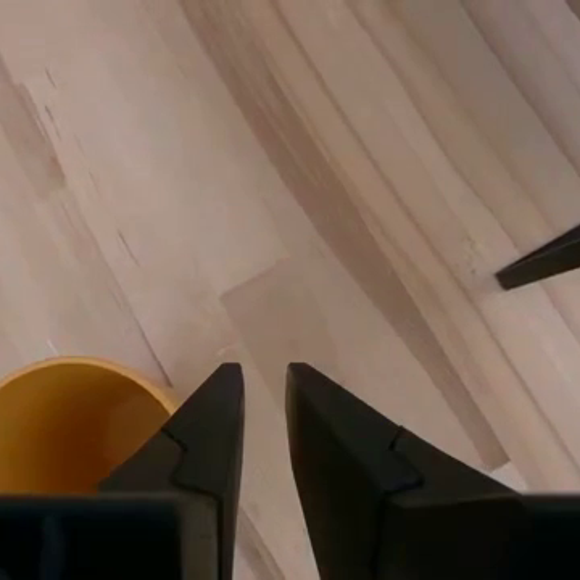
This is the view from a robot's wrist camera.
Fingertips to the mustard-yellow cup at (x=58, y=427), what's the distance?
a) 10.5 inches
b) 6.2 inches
b
